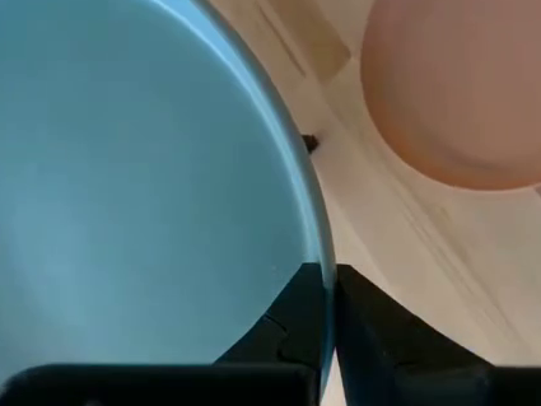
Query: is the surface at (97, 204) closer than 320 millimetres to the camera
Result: yes
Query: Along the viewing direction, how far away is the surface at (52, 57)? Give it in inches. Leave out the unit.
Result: 4.9
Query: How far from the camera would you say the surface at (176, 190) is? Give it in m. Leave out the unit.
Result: 0.122
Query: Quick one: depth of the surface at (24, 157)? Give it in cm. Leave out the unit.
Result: 14.3
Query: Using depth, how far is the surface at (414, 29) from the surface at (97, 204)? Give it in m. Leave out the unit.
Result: 0.266
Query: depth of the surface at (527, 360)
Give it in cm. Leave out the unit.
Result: 27.7
